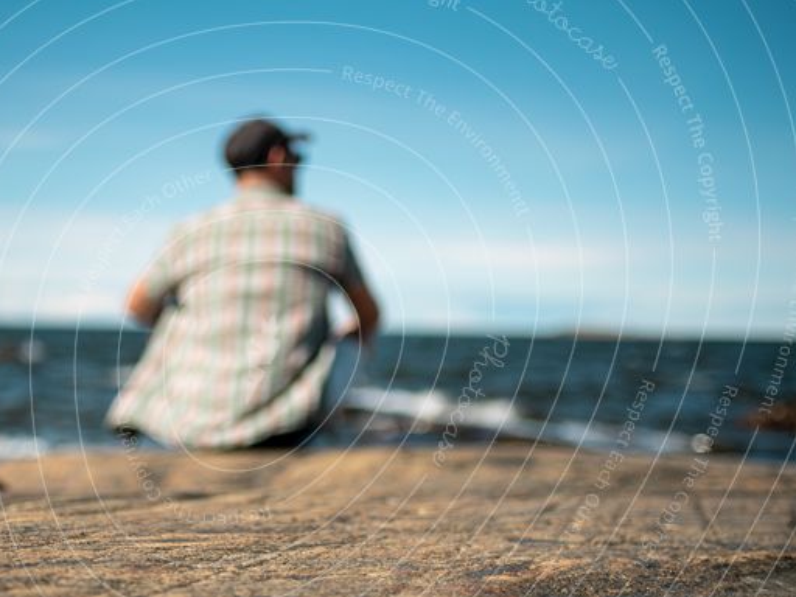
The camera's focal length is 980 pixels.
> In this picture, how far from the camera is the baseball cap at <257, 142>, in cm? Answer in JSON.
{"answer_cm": 262.3}
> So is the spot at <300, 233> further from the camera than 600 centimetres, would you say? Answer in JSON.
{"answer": false}
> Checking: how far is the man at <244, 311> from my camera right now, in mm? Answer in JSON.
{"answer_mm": 2634}
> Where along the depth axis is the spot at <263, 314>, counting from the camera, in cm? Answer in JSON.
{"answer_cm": 264.1}
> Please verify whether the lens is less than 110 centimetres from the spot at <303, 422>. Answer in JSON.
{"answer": false}
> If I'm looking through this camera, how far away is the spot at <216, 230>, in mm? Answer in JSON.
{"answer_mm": 2586}
